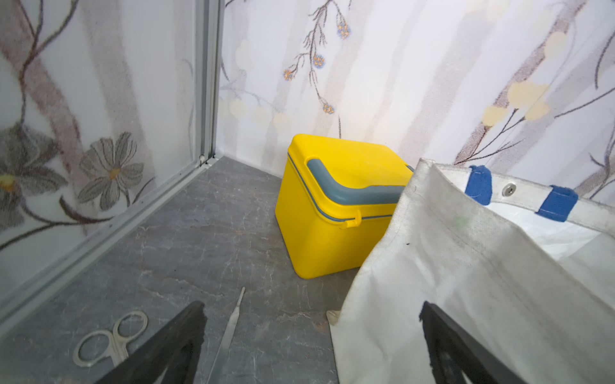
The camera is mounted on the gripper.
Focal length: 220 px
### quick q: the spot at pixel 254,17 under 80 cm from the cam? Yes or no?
yes

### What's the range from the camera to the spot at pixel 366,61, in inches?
Maybe 15.2 in.

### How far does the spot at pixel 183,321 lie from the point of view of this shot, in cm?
Close to 8.3 cm.

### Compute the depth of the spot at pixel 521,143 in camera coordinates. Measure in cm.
It's 41.3 cm away.

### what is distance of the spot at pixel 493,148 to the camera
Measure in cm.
Around 42.5 cm.

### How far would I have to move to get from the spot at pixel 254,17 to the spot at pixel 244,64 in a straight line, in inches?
Looks like 2.9 in.

